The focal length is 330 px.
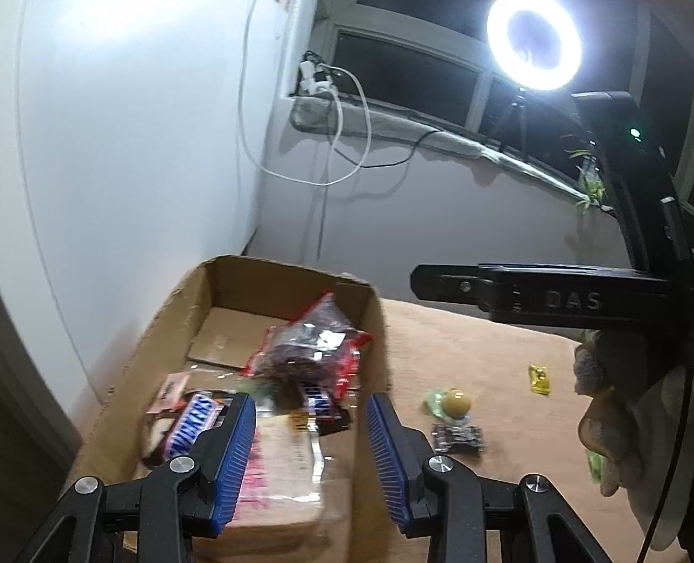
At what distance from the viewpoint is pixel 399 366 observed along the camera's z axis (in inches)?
12.38

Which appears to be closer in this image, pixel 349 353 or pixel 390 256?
pixel 349 353

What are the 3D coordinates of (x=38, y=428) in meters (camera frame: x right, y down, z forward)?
(-0.255, 0.115, 0.163)

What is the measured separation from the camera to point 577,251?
30.70 inches

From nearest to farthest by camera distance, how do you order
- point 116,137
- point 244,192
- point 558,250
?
point 116,137 → point 244,192 → point 558,250

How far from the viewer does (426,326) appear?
0.38m

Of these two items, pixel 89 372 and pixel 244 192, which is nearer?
pixel 89 372

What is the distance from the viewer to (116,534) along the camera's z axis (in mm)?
49

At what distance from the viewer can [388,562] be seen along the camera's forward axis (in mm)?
112

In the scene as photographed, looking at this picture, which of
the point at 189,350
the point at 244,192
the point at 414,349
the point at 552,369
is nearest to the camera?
the point at 189,350

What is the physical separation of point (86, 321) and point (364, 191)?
63.7 cm

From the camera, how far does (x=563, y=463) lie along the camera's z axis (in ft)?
0.82

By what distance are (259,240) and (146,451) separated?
68.5cm

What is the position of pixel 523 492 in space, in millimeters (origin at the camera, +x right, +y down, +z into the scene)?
(46, 50, 61)

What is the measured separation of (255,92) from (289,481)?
21.54 inches

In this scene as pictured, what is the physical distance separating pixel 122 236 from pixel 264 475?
0.679 ft

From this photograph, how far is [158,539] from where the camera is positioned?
0.137 feet

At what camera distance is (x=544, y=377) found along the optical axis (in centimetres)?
34.3

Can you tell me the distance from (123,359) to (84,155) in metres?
0.18

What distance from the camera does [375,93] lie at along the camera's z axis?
4.166 ft

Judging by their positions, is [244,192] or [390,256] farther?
[390,256]

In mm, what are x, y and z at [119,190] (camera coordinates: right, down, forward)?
(-167, -74, 199)

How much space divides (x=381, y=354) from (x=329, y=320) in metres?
0.06
